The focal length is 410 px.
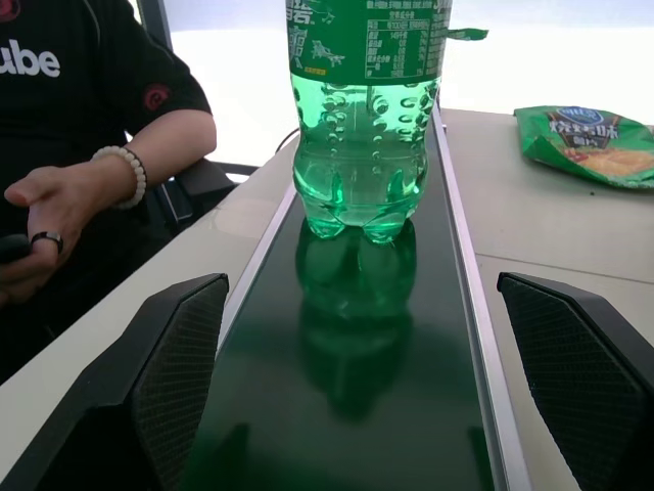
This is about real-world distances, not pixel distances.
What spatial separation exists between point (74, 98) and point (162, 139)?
12.8 cm

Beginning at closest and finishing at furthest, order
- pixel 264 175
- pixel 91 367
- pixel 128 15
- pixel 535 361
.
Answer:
pixel 91 367 → pixel 535 361 → pixel 264 175 → pixel 128 15

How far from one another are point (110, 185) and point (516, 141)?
501 mm

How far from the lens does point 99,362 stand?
0.063 metres

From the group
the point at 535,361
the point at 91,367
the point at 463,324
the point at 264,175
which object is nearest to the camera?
the point at 91,367

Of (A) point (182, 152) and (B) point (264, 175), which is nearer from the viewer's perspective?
(B) point (264, 175)

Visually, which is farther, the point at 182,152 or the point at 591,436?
the point at 182,152

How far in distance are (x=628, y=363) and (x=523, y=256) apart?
0.258 meters

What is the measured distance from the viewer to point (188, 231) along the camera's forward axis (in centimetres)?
34.8

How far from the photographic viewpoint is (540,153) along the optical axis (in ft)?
1.366

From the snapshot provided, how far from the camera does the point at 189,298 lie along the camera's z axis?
80mm

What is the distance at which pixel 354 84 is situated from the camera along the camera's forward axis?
0.152 meters

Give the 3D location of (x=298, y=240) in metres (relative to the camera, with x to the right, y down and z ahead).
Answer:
(-0.012, -0.004, 0.192)

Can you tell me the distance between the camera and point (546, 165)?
17.10 inches

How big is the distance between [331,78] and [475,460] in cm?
13.4

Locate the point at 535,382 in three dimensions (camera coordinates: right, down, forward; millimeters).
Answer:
(45, 28, 85)

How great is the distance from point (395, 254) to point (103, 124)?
1.995 ft

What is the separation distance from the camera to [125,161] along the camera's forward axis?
517mm

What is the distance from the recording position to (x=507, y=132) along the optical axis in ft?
1.709

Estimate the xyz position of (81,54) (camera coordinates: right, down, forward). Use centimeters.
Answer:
(-33.9, -27.0, 55.9)

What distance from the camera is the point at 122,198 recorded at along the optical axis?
52.7cm

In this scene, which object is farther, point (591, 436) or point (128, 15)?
point (128, 15)

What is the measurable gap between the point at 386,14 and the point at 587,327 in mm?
118
